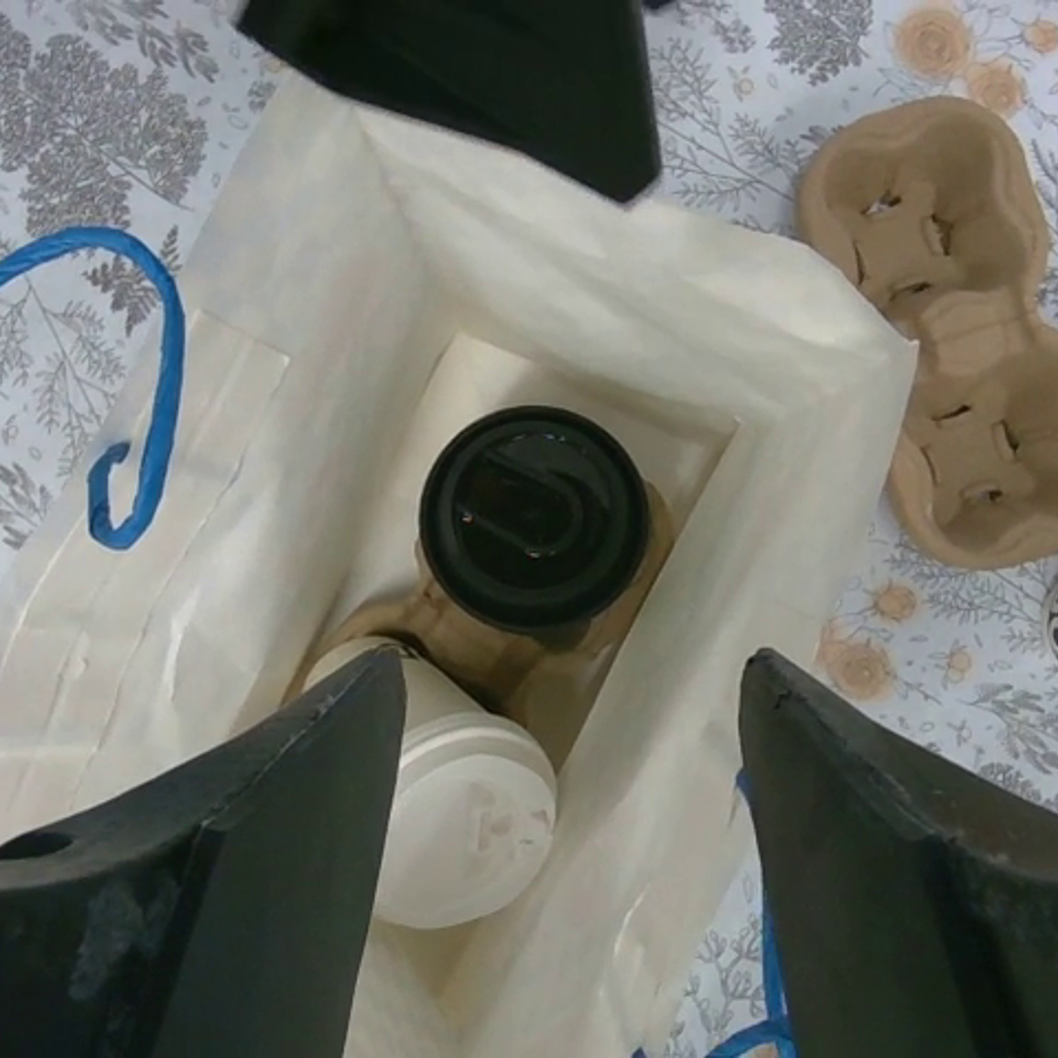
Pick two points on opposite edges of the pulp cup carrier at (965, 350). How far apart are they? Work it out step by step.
Actual span ≈ 21.6 cm
Edge pixels: (882, 110), (1038, 558)
Span in the image = √((1038 − 882)² + (558 − 110)²) = 474 px
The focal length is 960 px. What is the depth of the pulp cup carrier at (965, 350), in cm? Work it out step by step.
Distance = focal length × actual span / span in the image = 960 × 21.6 / 474 = 43.7 cm
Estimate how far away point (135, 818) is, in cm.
8.3
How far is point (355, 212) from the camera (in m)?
0.273
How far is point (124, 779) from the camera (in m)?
0.277
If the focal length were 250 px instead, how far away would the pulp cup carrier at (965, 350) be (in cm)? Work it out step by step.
Distance = focal length × actual span / span in the image = 250 × 21.6 / 474 = 11.4 cm
